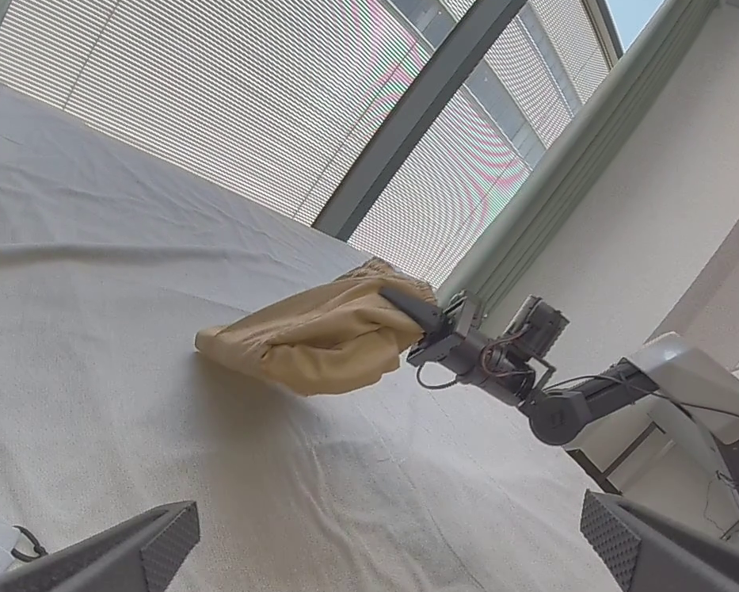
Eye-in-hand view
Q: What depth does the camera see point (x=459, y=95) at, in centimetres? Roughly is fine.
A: Somewhere near 155 cm.
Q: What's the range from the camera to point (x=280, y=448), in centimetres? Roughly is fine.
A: 47 cm.
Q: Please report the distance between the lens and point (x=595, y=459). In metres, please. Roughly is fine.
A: It's 2.30 m away.
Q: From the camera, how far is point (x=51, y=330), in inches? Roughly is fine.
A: 15 in or so.
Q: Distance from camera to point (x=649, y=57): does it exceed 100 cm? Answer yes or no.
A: yes
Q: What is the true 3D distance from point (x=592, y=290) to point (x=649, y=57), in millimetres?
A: approx 1329 mm
